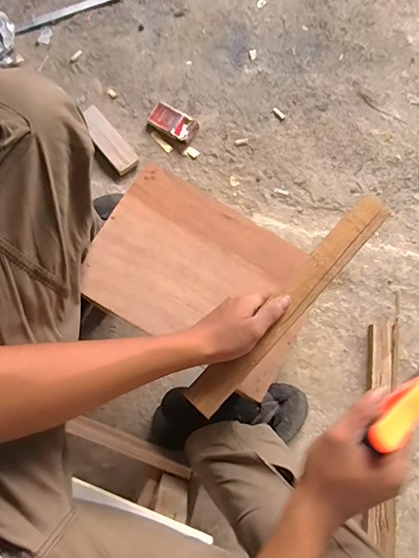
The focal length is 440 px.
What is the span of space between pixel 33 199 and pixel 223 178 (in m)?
0.598

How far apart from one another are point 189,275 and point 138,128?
1.417 feet

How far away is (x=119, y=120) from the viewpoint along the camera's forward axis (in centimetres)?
91.8

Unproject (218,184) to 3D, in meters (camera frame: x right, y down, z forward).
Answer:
(0.018, -0.197, 0.916)

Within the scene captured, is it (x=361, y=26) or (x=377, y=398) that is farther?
(x=361, y=26)

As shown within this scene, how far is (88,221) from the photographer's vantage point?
1.421ft

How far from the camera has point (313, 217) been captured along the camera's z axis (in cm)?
89.9

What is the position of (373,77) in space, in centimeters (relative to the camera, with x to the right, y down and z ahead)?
(37.3, -45.8, 99.6)

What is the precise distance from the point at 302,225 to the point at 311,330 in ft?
0.700

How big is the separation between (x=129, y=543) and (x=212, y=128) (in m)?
0.769

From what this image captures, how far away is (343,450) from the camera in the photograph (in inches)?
14.82

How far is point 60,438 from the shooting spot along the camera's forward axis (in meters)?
0.431

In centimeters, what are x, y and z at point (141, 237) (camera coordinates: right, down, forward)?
(-9.9, -6.0, 63.5)

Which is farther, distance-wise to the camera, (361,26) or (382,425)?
(361,26)

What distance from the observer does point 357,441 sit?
0.378 meters

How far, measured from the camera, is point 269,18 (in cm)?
101.8

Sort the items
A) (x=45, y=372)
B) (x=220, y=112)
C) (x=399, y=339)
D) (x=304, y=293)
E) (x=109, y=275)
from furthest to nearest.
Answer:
(x=220, y=112) → (x=399, y=339) → (x=109, y=275) → (x=304, y=293) → (x=45, y=372)

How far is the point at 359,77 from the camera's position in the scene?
99.4 cm

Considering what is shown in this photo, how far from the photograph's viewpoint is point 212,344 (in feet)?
1.538

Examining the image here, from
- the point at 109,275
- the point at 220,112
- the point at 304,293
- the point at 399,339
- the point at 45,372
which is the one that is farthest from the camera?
the point at 220,112

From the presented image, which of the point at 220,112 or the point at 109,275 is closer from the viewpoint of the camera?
the point at 109,275

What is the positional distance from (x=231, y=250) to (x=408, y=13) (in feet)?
2.714

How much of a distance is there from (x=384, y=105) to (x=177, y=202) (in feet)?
2.025
